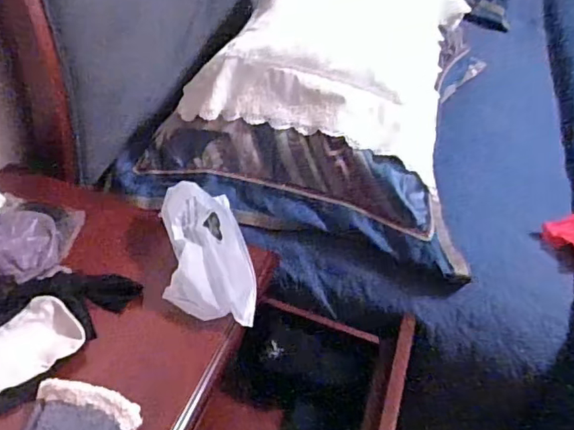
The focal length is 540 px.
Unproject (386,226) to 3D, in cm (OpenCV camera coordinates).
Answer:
(12.5, 1.9, 74.1)

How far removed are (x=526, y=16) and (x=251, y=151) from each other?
4.021ft

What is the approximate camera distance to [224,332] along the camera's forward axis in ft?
2.02

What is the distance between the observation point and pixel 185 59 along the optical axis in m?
0.94

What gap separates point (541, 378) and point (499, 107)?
2.097 feet

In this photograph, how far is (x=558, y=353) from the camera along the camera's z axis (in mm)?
722

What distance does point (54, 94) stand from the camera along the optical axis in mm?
740

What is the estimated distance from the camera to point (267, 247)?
0.76m

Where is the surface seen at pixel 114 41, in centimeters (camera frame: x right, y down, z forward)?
(-25.9, -25.3, 78.1)

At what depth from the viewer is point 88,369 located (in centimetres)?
54.5

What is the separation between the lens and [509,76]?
136.3 centimetres

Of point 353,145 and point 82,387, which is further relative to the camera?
point 353,145

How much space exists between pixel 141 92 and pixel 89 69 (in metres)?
0.10

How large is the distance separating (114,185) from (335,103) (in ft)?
1.18

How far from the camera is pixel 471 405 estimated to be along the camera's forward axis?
0.80 m

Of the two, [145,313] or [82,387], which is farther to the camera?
[145,313]

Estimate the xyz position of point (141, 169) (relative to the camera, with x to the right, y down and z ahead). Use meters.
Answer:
(-0.234, -0.070, 0.827)

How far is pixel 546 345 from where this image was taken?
72.5 cm

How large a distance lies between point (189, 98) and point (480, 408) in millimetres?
610

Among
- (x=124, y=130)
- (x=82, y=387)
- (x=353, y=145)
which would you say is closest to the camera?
(x=82, y=387)

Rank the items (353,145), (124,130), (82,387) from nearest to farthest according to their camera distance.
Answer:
(82,387) → (353,145) → (124,130)

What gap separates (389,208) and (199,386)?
34.8 centimetres
